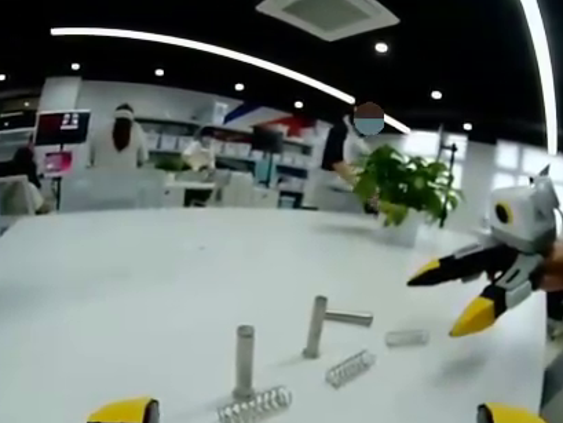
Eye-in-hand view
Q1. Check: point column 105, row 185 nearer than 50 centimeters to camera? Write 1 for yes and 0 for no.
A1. 0

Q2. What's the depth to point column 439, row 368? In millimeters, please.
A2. It's about 224 millimeters away.

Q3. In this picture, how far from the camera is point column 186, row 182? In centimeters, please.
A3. Roughly 319.2 centimeters from the viewpoint.

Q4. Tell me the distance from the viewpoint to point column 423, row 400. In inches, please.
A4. Its depth is about 7.1 inches.

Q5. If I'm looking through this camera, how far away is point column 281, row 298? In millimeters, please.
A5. It's 374 millimeters away.

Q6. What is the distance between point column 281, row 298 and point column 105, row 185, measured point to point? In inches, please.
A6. Roughly 45.9 inches in a straight line.

